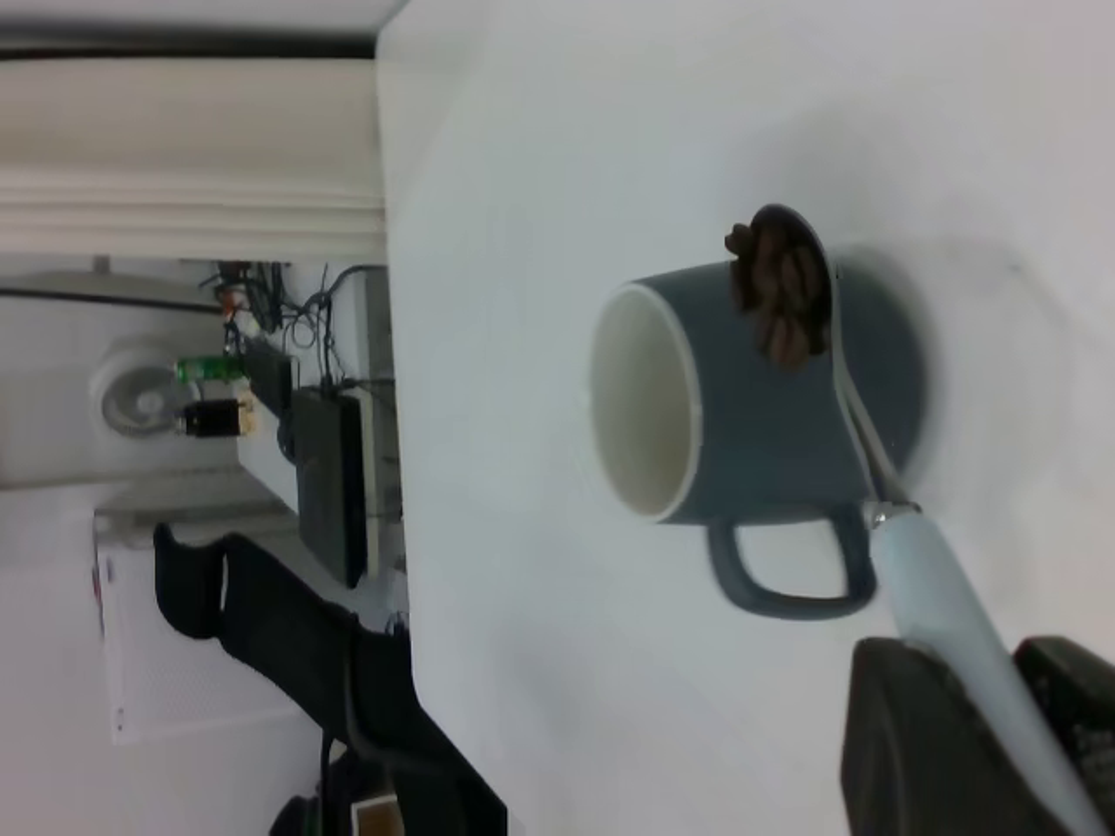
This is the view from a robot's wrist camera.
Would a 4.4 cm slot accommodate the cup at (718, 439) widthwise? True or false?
false

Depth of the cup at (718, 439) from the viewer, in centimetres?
31.0 cm or so.

